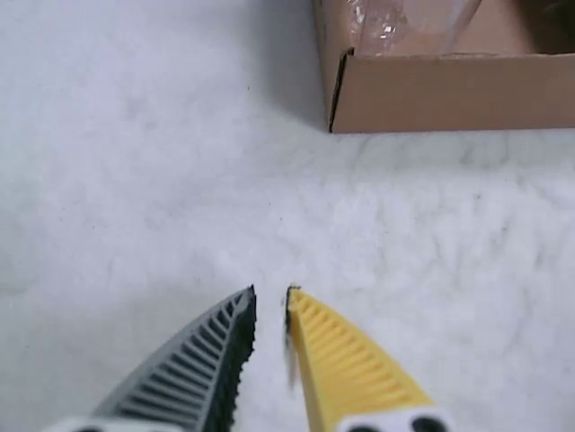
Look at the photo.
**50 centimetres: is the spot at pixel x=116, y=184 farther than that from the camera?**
No.

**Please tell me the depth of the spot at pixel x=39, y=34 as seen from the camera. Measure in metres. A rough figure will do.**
Approximately 0.26 metres.

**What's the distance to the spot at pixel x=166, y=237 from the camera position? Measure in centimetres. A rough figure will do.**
Approximately 22 centimetres.

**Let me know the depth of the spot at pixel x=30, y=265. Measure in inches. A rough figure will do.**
Approximately 8 inches.

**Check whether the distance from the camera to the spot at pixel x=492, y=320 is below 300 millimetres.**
Yes.

